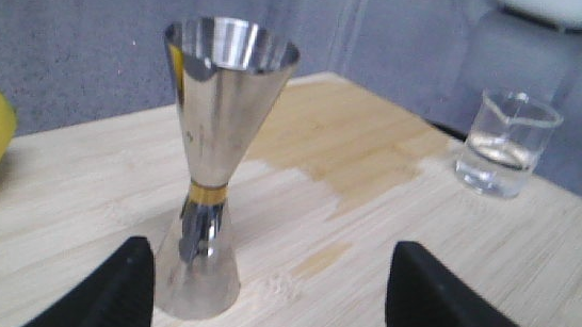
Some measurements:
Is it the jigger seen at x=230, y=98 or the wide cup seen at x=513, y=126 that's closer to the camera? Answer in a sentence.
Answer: Out of the jigger seen at x=230, y=98 and the wide cup seen at x=513, y=126, closest to the camera is the jigger.
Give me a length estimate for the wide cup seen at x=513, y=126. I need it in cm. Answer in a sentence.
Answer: Physically, the wide cup seen at x=513, y=126 is about 7.1 centimetres in length.
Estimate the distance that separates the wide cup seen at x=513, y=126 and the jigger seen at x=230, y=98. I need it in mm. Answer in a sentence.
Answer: Between the wide cup seen at x=513, y=126 and the jigger seen at x=230, y=98, the distance is 229 millimetres.
